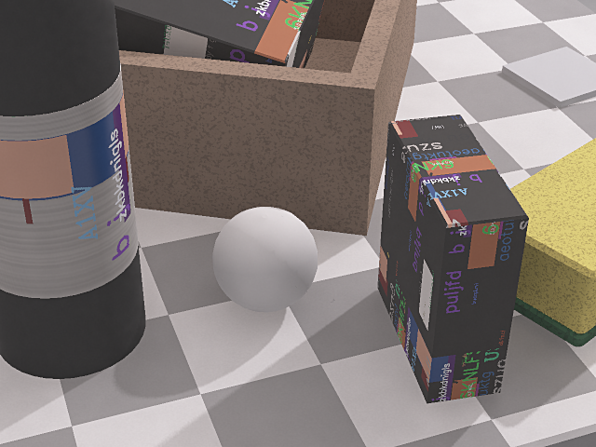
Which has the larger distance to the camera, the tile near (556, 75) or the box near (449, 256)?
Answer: The tile.
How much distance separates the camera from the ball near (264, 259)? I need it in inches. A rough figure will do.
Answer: ~16 inches.
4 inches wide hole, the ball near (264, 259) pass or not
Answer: Yes.
